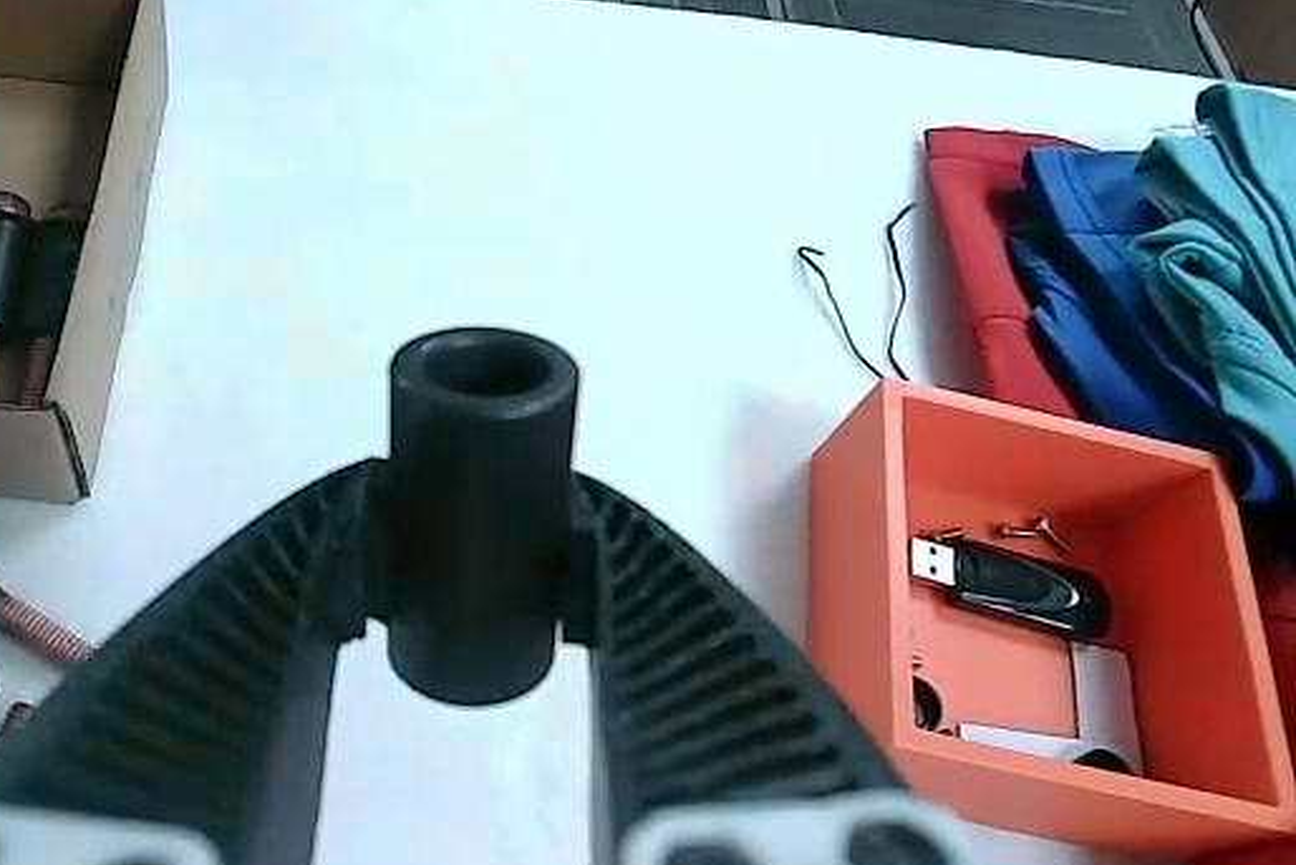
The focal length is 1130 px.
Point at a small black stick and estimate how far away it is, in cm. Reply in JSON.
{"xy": [1007, 586], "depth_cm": 32.1}
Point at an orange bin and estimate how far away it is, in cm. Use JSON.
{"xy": [868, 591], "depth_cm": 28.5}
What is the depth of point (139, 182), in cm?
33.2
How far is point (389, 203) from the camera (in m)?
0.37
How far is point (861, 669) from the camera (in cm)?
27.7
